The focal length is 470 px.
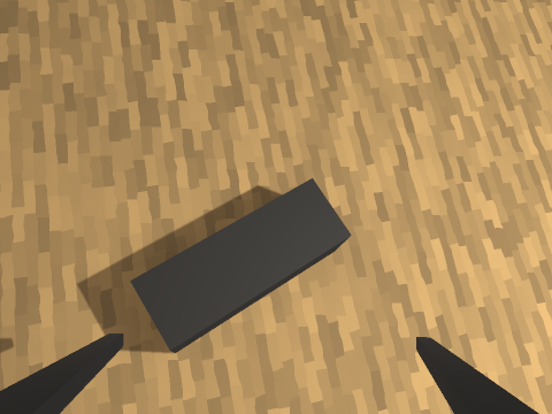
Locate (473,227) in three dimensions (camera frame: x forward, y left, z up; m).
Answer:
(0.416, -0.178, -0.018)

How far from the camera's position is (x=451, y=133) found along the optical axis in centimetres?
44.5

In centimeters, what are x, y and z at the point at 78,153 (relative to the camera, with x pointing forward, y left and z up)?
(38.9, 15.8, 4.3)

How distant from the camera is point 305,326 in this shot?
36.8 cm

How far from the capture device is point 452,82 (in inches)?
18.31

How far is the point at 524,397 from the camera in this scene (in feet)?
1.222

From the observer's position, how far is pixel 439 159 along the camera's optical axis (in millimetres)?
434

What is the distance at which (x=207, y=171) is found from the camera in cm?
39.9

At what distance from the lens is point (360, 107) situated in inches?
17.33

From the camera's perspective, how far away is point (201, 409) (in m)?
0.340

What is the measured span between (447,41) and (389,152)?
0.498 ft

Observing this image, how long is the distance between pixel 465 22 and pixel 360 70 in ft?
0.466
